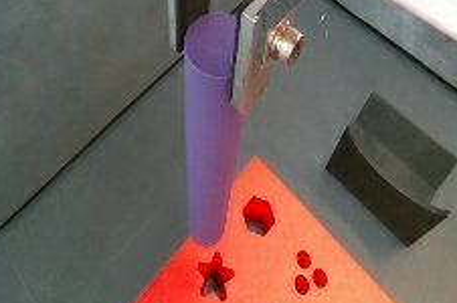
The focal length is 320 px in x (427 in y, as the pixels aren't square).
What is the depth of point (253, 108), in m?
0.47
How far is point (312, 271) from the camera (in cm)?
32.2
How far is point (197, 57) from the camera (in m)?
0.15
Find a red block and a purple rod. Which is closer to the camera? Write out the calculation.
Red block: pixel (276, 271), depth ≈ 32.2 cm
Purple rod: pixel (213, 128), depth ≈ 16.8 cm
Depths: 16.8 < 32.2
Closer: purple rod
